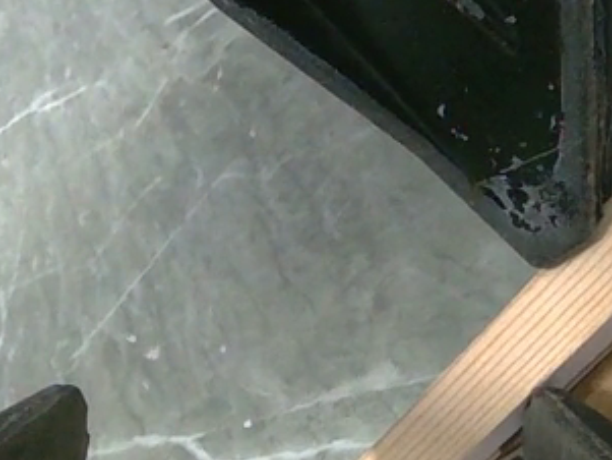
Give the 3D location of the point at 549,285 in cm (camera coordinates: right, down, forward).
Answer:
(4.1, 0.9, 14.5)

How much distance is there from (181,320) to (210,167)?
0.045 meters

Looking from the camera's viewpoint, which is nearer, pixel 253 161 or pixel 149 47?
pixel 253 161

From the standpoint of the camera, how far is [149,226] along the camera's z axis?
275mm

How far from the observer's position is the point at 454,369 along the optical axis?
0.158 m

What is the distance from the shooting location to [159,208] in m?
0.273

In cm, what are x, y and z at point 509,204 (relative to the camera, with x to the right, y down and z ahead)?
(3.2, -0.4, 13.7)

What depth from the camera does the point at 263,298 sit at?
22.9 cm

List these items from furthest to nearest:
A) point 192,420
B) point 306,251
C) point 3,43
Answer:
point 3,43 → point 192,420 → point 306,251

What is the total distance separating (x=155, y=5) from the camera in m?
0.295

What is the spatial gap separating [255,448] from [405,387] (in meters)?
0.051

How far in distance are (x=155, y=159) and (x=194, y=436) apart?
0.291 ft

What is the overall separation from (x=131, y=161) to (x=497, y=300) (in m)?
0.153

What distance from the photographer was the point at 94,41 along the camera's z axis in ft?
1.056

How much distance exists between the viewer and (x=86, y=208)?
0.306m

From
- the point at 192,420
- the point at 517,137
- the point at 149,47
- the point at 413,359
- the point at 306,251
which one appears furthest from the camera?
the point at 149,47

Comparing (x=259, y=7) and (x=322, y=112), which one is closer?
(x=259, y=7)

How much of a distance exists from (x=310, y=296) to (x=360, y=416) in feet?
0.112

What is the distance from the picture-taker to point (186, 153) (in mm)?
267

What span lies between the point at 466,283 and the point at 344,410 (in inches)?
1.69

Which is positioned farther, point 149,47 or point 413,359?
point 149,47

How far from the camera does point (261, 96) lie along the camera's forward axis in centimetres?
24.5

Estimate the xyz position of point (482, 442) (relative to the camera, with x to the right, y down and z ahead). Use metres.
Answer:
(0.031, 0.037, 0.150)
